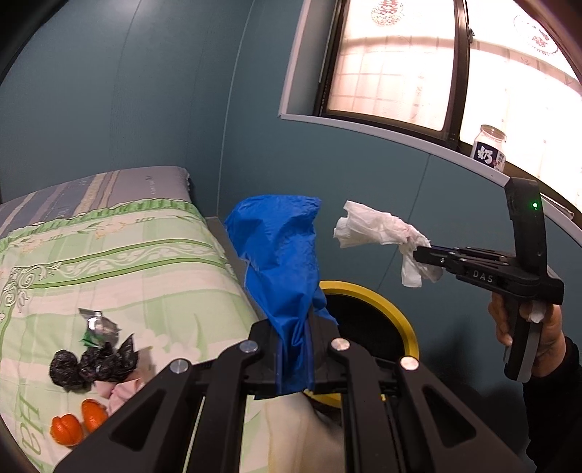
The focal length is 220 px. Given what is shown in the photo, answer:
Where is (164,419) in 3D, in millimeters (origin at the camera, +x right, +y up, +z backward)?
(-36, -49, -41)

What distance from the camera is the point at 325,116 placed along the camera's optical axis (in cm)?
83.8

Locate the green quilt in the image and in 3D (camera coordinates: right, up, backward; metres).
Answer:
(108,255), at (-0.447, -0.020, -0.414)

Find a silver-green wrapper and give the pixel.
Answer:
(98, 324)

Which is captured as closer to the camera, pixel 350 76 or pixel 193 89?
pixel 350 76

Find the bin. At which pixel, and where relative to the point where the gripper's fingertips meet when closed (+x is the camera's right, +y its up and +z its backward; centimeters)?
(397, 317), offset (21.7, -10.8, -27.4)

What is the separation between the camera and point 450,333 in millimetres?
386

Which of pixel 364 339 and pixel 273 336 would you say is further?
pixel 364 339

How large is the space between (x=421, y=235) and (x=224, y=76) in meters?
1.668

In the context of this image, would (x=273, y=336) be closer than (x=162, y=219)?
Yes

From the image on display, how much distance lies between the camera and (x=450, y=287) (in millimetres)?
386

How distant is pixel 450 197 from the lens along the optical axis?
1.197 feet

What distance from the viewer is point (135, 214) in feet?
1.916

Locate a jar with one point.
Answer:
[490,145]

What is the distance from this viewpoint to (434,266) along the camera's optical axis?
8.52 inches

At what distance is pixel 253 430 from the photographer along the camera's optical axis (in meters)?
0.206

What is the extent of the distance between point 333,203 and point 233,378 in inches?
25.51

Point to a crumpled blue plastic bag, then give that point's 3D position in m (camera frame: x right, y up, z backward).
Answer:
(280, 255), at (-0.005, -0.004, -0.104)

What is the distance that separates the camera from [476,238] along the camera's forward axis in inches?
12.80

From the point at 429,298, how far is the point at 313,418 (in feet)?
1.193

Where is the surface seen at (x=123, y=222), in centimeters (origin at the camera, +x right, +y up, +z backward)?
(-51.0, 7.7, -53.6)

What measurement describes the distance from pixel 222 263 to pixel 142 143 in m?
1.307
